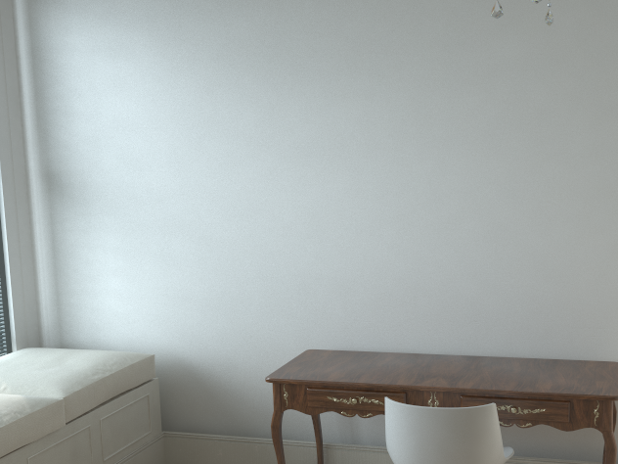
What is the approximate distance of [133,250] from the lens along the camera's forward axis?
4494mm

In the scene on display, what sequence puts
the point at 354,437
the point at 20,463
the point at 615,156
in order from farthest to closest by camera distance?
the point at 354,437 → the point at 615,156 → the point at 20,463

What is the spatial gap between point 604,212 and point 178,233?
6.75 feet

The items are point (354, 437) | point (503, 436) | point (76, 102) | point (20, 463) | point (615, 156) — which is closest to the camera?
point (20, 463)

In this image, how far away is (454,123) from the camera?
3879 millimetres

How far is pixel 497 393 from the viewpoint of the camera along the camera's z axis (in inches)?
129

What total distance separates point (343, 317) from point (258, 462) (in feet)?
2.80

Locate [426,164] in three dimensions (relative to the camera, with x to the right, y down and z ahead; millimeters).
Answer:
(537, -304, 3940)

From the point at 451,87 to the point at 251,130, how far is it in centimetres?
98

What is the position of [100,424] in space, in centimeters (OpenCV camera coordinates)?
(-93, 86, 391)

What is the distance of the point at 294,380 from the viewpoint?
357 centimetres

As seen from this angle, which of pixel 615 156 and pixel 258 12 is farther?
pixel 258 12

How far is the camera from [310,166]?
4130 mm

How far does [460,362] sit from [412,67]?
4.39 ft

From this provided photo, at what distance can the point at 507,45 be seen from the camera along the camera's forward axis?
377 cm

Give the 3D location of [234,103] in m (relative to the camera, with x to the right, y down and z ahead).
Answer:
(-0.35, -0.61, 4.23)

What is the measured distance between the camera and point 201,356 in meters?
4.43

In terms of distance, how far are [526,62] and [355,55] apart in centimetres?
78

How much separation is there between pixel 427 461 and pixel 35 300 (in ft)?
8.47

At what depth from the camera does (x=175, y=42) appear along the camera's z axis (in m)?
4.30

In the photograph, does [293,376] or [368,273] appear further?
[368,273]

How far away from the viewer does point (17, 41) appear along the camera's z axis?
15.1 ft

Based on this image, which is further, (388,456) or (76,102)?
(76,102)
